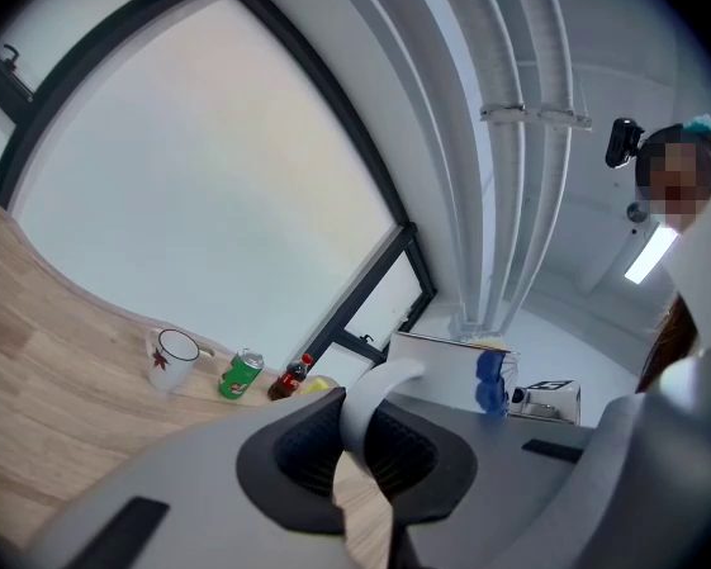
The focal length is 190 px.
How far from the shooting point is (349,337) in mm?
1279

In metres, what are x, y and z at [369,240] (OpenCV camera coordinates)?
(0.085, -0.271, 1.160)

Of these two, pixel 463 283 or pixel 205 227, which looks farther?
pixel 463 283

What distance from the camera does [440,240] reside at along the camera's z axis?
1.184 metres

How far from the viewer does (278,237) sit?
2.599 ft

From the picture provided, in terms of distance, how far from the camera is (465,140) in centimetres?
74.1

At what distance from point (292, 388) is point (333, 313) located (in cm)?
70.9

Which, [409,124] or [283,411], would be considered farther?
[409,124]

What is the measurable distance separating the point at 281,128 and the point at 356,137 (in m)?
0.355

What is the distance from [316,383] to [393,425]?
0.567m

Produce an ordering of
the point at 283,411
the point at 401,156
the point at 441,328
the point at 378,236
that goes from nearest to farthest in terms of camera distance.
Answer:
the point at 283,411 < the point at 401,156 < the point at 378,236 < the point at 441,328

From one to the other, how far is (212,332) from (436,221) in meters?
1.309

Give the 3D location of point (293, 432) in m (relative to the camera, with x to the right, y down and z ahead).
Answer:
(-0.023, 0.055, 0.058)

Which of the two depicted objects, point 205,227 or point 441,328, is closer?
point 205,227

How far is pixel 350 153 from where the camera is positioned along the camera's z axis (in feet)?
2.814

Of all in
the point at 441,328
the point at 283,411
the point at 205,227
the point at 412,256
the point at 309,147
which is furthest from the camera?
the point at 441,328

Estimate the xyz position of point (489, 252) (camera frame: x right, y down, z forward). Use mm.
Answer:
(1017, -250, 1302)

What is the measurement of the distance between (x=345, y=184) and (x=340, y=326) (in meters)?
0.788

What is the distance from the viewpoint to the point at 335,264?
3.466 ft

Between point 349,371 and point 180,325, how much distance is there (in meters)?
1.213

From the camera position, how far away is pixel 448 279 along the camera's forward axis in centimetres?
151.0

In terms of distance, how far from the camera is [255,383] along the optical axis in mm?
446

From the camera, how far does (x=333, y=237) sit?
0.988 metres
